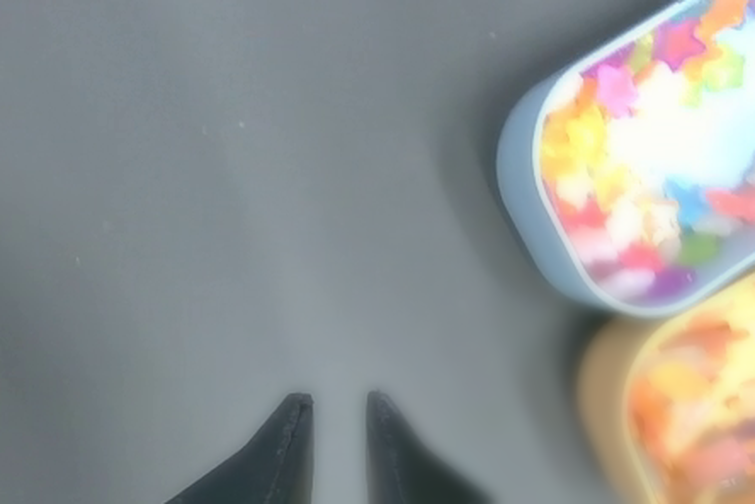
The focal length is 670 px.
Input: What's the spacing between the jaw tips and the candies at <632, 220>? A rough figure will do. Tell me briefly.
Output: The candies at <632, 220> is located 18 cm from the end effector's fingertips.
